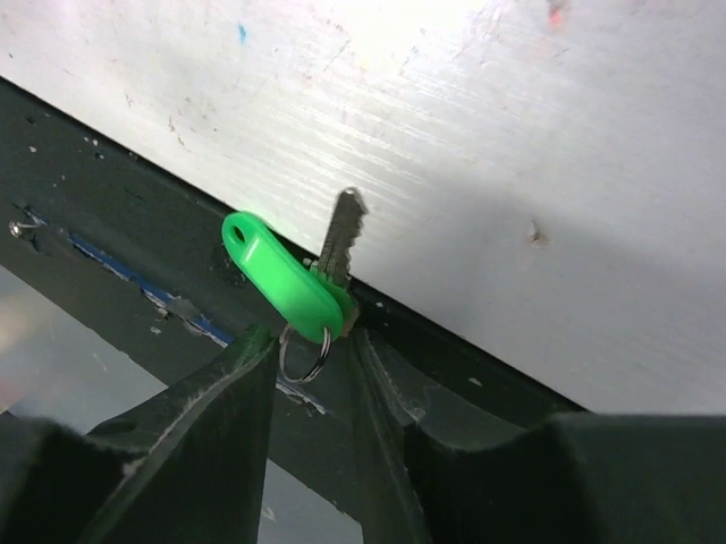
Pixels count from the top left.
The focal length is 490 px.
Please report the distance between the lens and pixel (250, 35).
Close to 10.8 centimetres.
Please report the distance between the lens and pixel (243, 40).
Close to 10.9 centimetres.
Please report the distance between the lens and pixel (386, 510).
Close to 7.3 centimetres.
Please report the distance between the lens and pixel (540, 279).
Close to 10.9 centimetres.
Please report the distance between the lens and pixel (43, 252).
Close to 22.9 centimetres.
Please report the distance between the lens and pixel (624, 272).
Close to 9.9 centimetres.
